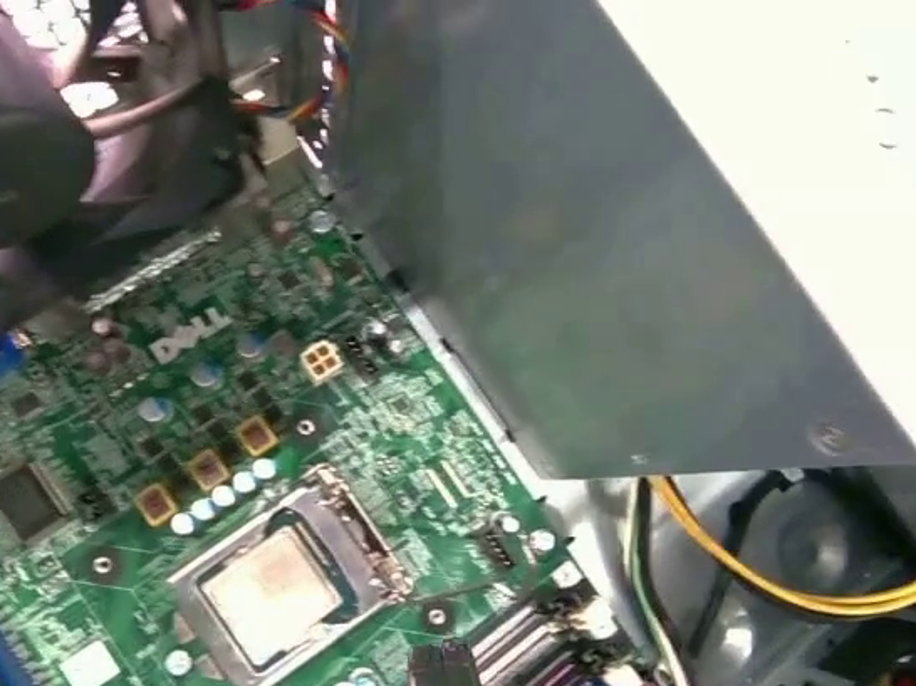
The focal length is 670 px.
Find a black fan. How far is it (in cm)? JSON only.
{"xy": [9, 205], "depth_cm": 12.3}
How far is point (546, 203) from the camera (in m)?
0.133
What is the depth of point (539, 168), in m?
0.128
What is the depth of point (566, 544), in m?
0.235
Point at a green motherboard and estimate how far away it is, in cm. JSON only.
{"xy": [229, 495], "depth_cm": 20.6}
